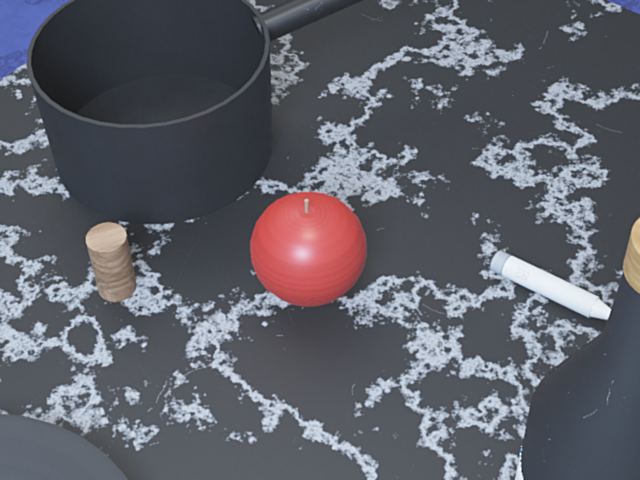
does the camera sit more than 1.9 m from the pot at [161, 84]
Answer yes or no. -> no
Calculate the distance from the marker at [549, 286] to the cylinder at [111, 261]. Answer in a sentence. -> The actual distance between the marker at [549, 286] and the cylinder at [111, 261] is close to 0.287 m.
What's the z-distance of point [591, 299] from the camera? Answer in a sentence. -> Seen from the camera, point [591, 299] lies at a depth of 0.762 m.
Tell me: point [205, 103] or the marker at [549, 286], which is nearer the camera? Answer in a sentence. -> Checking point [205, 103] against the marker at [549, 286], the one with less depth is the marker at [549, 286].
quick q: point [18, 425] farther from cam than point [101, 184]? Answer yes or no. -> no
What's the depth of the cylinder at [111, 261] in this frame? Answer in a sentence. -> The z-distance from the camera to the cylinder at [111, 261] is 0.759 m.
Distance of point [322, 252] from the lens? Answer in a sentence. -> Point [322, 252] lies at roughly 0.733 m from the camera.
